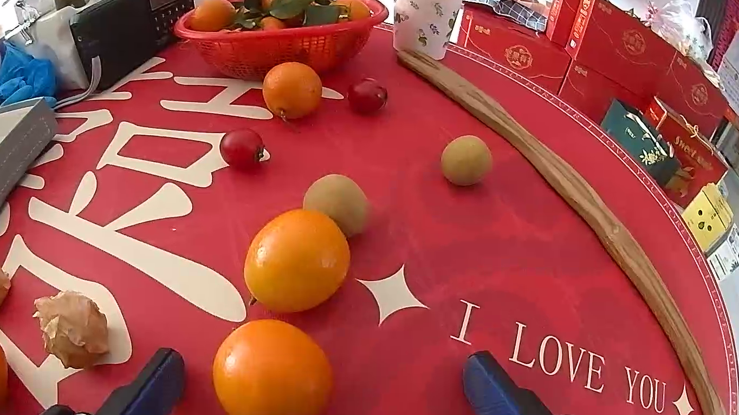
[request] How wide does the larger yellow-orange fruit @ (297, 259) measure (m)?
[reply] 0.037 metres.
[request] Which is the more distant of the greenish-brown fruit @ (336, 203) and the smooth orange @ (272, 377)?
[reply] The greenish-brown fruit.
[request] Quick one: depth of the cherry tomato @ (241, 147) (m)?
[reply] 0.155 metres.
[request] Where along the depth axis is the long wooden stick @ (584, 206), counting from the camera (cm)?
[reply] 14.9 centimetres.
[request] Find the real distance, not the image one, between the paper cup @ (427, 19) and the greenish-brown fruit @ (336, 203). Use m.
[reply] 0.222 metres.
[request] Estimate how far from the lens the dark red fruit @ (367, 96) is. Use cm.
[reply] 18.6 centimetres.
